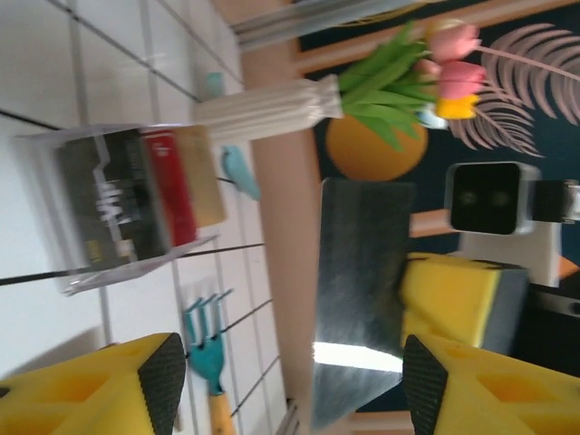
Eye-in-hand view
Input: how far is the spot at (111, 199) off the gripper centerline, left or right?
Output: Something like 123 mm left.
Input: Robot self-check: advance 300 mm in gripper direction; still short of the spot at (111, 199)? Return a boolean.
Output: false
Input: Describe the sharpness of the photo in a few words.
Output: Somewhat blurry and soft
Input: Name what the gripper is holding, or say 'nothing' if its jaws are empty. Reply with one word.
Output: Nothing
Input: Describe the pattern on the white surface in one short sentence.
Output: It has a grid of dark lines that makes it look tiled.
